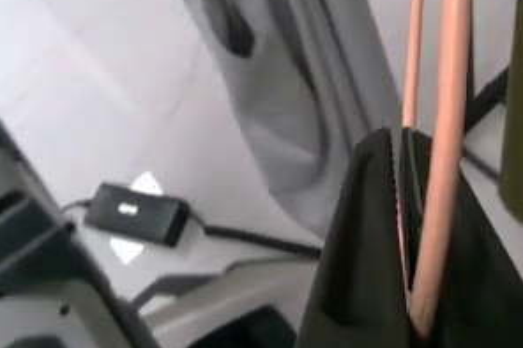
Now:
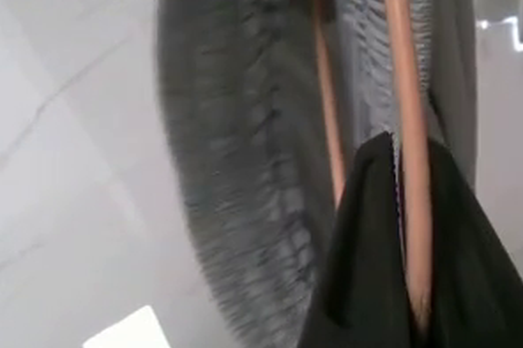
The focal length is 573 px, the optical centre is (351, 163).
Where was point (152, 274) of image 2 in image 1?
[131, 108]
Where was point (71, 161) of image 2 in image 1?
[32, 18]
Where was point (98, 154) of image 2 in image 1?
[57, 8]
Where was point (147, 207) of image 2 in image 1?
[114, 50]
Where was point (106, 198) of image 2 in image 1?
[74, 48]
